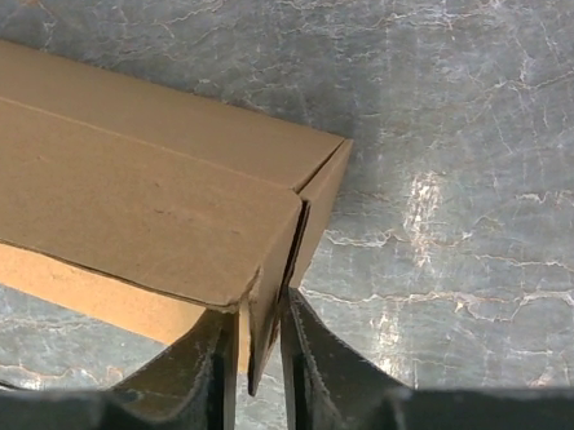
please estimate depth for pixel (440, 234)
Answer in m.
=> It's 0.320 metres away.
the depth at pixel (272, 252)? Answer in m.
=> Close to 0.133 metres.
How far away does pixel (244, 21) sit from the point where this was shot? Answer in m.
=> It's 0.317 metres away.
In this picture, how far from the camera is pixel (56, 411)? Answer in m.
=> It's roughly 0.033 metres from the lens.
What depth would a depth sensor at the camera report for pixel (175, 224)? Answer in m.
=> About 0.132 metres.
Find the distance between pixel (497, 184) and the camera. Answer in m.
=> Depth: 0.309 metres.
Tell me how far it is between pixel (440, 234) and pixel (272, 252). Answer in m.
=> 0.212 metres
what is distance of pixel (345, 377) to the camera
Answer in m.
=> Its depth is about 0.083 metres.
